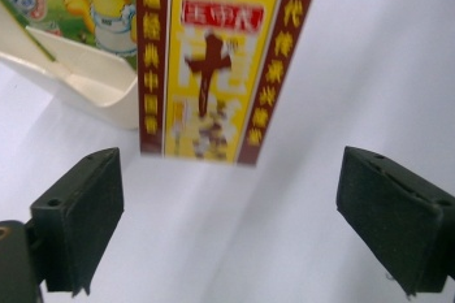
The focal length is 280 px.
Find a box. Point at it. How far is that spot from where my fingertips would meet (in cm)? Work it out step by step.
Where the fingertips would meet: pixel (226, 163), depth ≈ 11.2 cm
Box: pixel (217, 37), depth ≈ 11.2 cm
Forward = object depth − fingertip depth = 11.2 − 11.2 = 0.0 cm
Right of the fingertips ≈ -0.3 cm
Down from the fingertips ≈ -5.0 cm
Distance = √(forward² + right² + down²) = √(0.0² + (-0.3)² + (-5.0)²) = 5.0 cm
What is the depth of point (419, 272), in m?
0.07
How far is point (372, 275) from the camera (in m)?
0.15
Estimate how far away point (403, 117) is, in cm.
18.5
